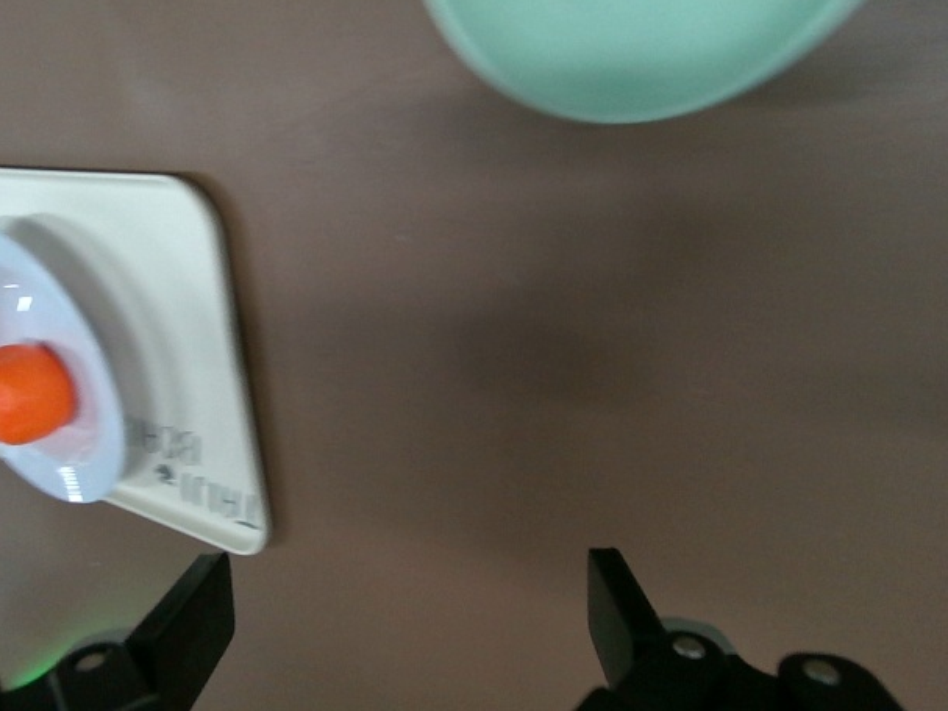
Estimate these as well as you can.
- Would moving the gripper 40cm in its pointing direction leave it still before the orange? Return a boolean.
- False
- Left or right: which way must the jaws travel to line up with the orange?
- Left
